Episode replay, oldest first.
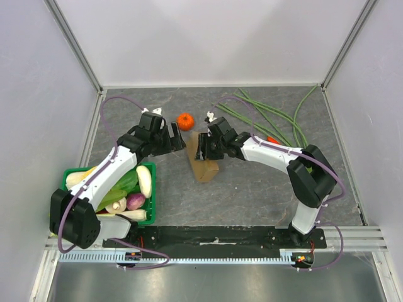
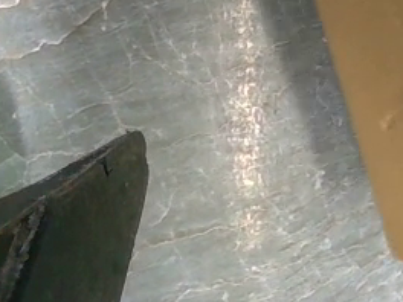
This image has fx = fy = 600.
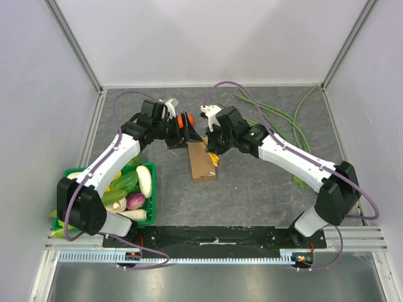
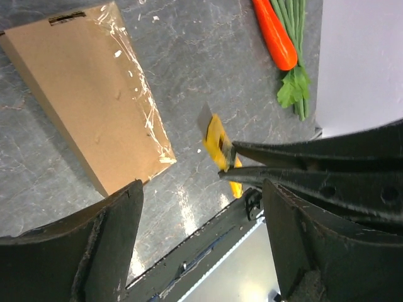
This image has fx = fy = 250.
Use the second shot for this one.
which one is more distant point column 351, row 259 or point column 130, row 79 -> Point column 351, row 259
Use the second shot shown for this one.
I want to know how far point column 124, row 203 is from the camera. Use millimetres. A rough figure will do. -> 140mm
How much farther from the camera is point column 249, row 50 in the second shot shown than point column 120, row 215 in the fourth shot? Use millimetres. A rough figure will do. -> 171mm
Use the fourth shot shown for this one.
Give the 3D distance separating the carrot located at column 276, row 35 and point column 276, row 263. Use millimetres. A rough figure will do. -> 428mm
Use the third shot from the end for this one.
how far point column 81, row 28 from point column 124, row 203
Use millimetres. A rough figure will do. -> 139mm
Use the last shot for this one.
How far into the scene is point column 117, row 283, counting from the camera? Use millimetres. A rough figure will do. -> 104mm
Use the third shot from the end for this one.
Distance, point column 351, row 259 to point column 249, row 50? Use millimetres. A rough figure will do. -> 136mm
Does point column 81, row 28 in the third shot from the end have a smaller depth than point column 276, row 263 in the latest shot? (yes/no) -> No
